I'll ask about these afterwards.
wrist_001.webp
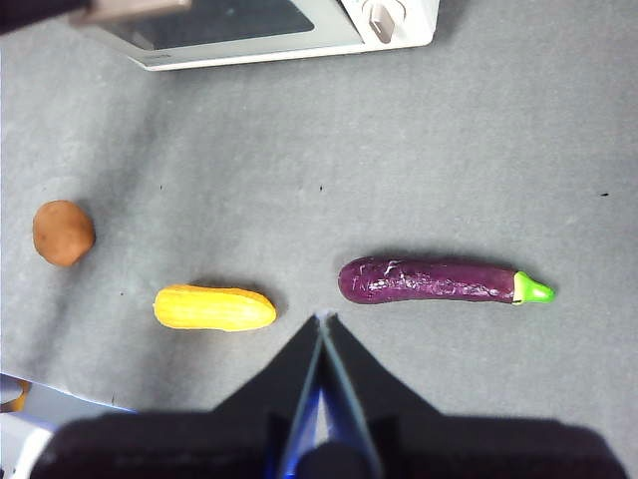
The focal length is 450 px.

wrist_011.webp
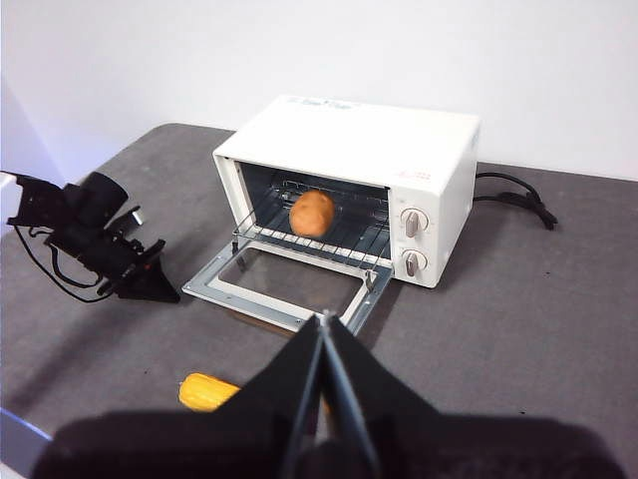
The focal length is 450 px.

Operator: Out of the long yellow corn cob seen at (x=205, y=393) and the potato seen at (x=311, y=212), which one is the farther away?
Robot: potato
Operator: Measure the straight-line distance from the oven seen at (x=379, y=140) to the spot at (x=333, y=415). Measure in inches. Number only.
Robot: 23.2
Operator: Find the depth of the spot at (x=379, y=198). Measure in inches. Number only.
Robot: 28.0
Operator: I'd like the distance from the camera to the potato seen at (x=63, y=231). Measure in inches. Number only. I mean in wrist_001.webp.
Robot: 20.9
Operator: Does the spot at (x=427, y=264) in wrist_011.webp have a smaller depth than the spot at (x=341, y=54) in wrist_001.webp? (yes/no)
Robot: No
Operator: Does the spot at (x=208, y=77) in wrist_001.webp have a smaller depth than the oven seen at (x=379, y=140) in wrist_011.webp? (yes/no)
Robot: Yes
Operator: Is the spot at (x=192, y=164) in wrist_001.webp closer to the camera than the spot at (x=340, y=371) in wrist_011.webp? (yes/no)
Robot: No
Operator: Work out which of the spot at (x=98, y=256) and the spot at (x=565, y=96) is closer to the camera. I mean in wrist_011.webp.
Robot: spot at (x=98, y=256)
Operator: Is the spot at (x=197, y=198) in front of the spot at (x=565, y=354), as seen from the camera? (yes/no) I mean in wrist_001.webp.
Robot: No
